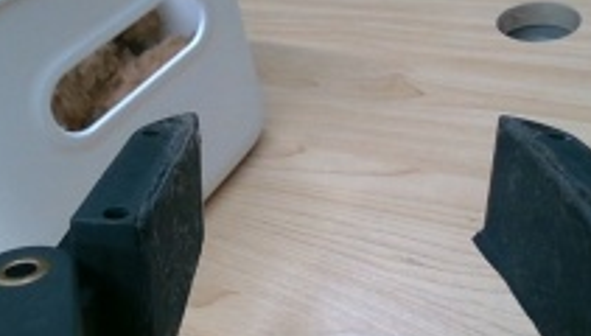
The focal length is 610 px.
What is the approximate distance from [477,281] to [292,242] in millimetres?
85

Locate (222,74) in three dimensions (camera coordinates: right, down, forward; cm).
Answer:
(-3.5, -4.5, 29.0)

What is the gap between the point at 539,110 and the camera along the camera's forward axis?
31.8 centimetres

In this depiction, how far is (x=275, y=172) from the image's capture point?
325 millimetres

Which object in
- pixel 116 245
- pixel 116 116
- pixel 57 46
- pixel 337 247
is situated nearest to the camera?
pixel 116 245

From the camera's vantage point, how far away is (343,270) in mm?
268

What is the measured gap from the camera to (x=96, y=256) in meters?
0.073

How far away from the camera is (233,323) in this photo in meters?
0.259

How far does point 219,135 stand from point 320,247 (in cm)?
7.5

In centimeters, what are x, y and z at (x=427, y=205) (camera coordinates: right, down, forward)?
(6.1, 1.7, 28.6)

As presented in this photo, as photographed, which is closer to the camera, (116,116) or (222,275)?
(116,116)

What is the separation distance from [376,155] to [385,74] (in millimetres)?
75

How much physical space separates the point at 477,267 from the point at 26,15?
196 mm

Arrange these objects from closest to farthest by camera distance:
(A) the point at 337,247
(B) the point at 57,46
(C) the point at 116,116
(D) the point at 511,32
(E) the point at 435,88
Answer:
1. (B) the point at 57,46
2. (C) the point at 116,116
3. (A) the point at 337,247
4. (E) the point at 435,88
5. (D) the point at 511,32

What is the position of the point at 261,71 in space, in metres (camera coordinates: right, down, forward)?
(-0.022, -0.065, 0.407)

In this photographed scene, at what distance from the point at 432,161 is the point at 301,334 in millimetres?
113

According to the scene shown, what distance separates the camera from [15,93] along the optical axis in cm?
20.3

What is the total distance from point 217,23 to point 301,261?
0.378 ft

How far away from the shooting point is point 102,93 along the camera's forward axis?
32.5 cm

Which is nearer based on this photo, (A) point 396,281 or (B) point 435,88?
(A) point 396,281

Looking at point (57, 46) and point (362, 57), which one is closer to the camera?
point (57, 46)

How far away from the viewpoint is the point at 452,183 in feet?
0.959

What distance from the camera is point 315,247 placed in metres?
0.281
